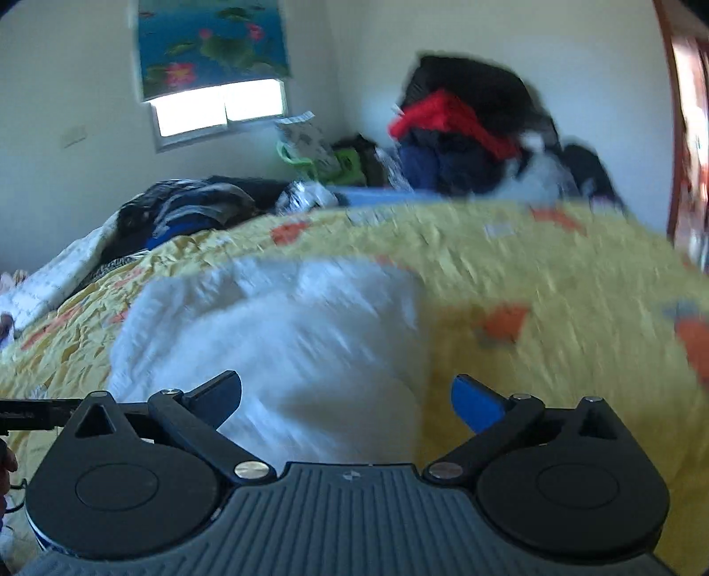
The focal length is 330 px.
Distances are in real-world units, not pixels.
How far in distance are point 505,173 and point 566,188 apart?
32.9 cm

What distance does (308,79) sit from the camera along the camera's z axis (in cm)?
235.9

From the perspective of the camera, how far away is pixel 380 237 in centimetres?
61.7

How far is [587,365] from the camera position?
249 mm

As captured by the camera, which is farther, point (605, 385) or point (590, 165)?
point (590, 165)

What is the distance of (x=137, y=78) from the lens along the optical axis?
4.854 feet

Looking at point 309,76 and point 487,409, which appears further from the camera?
point 309,76

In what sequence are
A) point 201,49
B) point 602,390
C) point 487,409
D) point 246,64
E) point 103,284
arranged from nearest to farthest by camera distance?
point 487,409, point 602,390, point 103,284, point 201,49, point 246,64

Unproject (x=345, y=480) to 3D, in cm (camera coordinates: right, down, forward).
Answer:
(-0.1, 3.4, 5.4)

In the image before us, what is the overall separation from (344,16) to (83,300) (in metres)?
2.963

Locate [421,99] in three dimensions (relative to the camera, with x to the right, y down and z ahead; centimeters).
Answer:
(38.0, -106.2, 152.2)

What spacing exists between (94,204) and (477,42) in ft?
8.829

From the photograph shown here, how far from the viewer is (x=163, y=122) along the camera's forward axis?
175.8 cm

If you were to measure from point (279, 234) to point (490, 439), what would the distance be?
27.15 inches

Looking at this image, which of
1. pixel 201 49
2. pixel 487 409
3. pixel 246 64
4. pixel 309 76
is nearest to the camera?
pixel 487 409

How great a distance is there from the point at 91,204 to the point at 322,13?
8.272 ft

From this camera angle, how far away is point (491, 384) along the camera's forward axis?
0.262m

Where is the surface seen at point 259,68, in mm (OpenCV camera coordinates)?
(-708, -1773, 2039)

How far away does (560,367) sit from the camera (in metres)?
0.258

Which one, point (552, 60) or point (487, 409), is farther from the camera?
point (552, 60)

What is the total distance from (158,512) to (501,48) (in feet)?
7.732

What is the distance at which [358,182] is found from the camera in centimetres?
233.8

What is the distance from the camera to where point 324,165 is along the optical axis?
2.165 m
